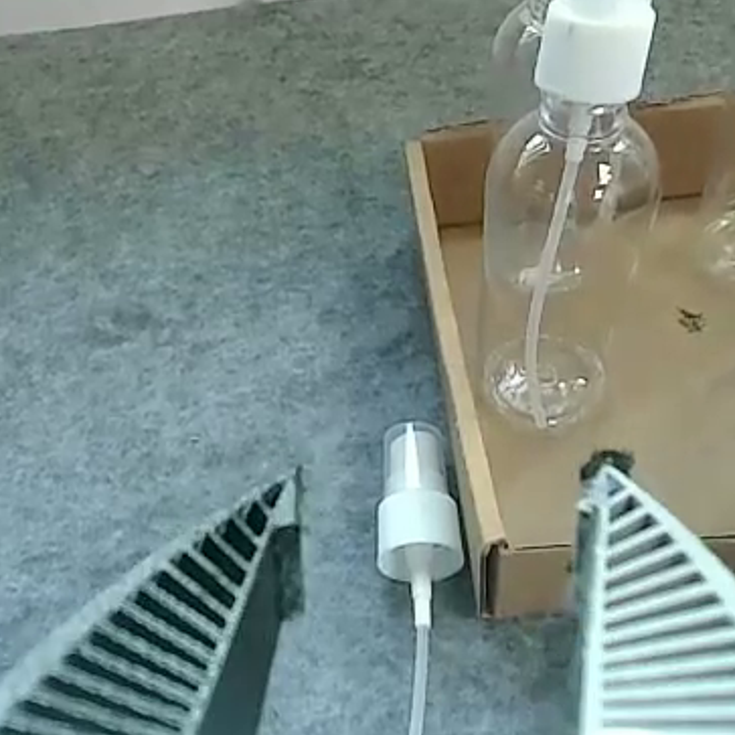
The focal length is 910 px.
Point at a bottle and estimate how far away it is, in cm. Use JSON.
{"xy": [574, 179], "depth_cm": 21.3}
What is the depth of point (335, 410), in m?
0.29
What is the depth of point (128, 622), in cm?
10.1
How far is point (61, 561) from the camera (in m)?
0.26
